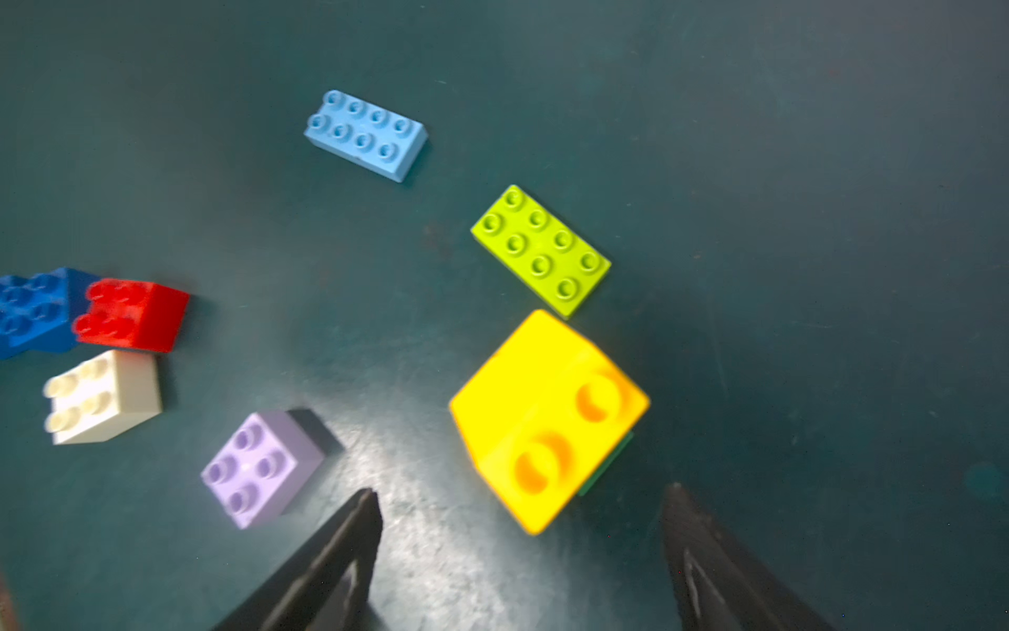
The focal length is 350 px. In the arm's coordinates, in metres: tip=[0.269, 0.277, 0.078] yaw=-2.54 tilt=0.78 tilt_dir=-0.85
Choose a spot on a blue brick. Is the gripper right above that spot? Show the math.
Blue brick: pixel (373, 136)
Going straight down, the gripper lands at: (529, 480)
Offset right in the picture: about -0.087 m
Offset up in the picture: about 0.168 m
Picture right, in the arm's axes = (cos(yaw), sin(yaw)) = (cos(-2.54), sin(-2.54)) = (-0.824, -0.566)
Picture up, in the arm's axes = (-sin(yaw), cos(yaw)) = (0.566, -0.824)
Move = offset right * picture right + offset up * picture up = -0.087 * (-0.824, -0.566) + 0.168 * (0.566, -0.824) = (0.167, -0.089) m
Goal = tip + move = (0.269, 0.277) + (0.167, -0.089) = (0.436, 0.188) m
Length of the move = sqrt(0.167^2 + (-0.089)^2) = 0.189 m
Lined up (within 0.02 m)? 0.189 >= 0.02, so no
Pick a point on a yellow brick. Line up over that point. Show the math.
Yellow brick: pixel (544, 410)
Going straight down, the gripper lands at: (529, 480)
Offset right in the picture: about 0.009 m
Offset up in the picture: about 0.024 m
Picture right, in the arm's axes = (cos(yaw), sin(yaw)) = (cos(-2.54), sin(-2.54)) = (-0.824, -0.566)
Picture up, in the arm's axes = (-sin(yaw), cos(yaw)) = (0.566, -0.824)
Move = offset right * picture right + offset up * picture up = 0.009 * (-0.824, -0.566) + 0.024 * (0.566, -0.824) = (0.006, -0.025) m
Goal = tip + move = (0.269, 0.277) + (0.006, -0.025) = (0.275, 0.252) m
Length of the move = sqrt(0.006^2 + (-0.025)^2) = 0.026 m
Lined up already (within 0.02 m)? 0.026 >= 0.02, so no
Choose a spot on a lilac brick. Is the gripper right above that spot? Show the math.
Lilac brick: pixel (260, 469)
Going straight down, the gripper lands at: (529, 480)
Offset right in the picture: about -0.115 m
Offset up in the picture: about 0.004 m
Picture right, in the arm's axes = (cos(yaw), sin(yaw)) = (cos(-2.54), sin(-2.54)) = (-0.824, -0.566)
Picture up, in the arm's axes = (-sin(yaw), cos(yaw)) = (0.566, -0.824)
Move = offset right * picture right + offset up * picture up = -0.115 * (-0.824, -0.566) + 0.004 * (0.566, -0.824) = (0.097, 0.062) m
Goal = tip + move = (0.269, 0.277) + (0.097, 0.062) = (0.366, 0.339) m
Length of the move = sqrt(0.097^2 + 0.062^2) = 0.115 m
Lined up (within 0.02 m)? 0.115 >= 0.02, so no
